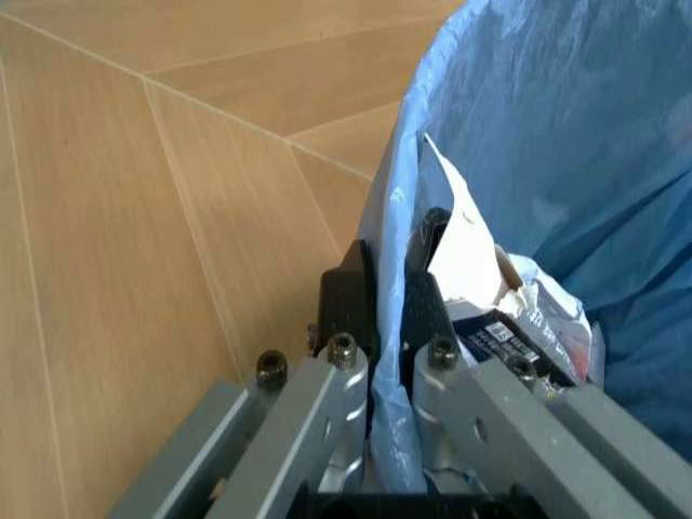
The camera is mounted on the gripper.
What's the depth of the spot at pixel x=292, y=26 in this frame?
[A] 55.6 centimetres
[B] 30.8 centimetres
A
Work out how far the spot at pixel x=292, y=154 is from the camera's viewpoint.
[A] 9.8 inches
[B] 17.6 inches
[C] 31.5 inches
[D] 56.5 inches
B
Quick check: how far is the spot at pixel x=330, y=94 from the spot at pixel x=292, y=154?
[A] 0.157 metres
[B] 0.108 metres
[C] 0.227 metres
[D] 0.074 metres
B
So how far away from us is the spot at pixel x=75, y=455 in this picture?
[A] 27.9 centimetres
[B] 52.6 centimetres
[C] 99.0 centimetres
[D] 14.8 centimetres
A
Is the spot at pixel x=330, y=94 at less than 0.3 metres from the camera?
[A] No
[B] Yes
A
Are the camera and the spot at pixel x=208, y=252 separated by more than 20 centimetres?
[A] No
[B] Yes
B
